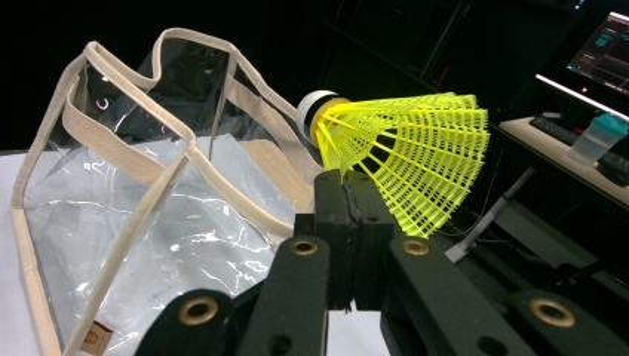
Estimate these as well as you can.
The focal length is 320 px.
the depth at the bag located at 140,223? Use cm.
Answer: Roughly 22.8 centimetres from the viewpoint.
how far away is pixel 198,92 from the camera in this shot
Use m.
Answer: 0.397 metres, roughly.
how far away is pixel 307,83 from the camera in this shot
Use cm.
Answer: Close to 140.7 centimetres.
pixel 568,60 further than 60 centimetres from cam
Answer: yes
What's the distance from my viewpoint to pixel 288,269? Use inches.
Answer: I'd estimate 2.5 inches.
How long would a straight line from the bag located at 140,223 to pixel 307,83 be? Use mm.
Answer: Roughly 1262 millimetres in a straight line.
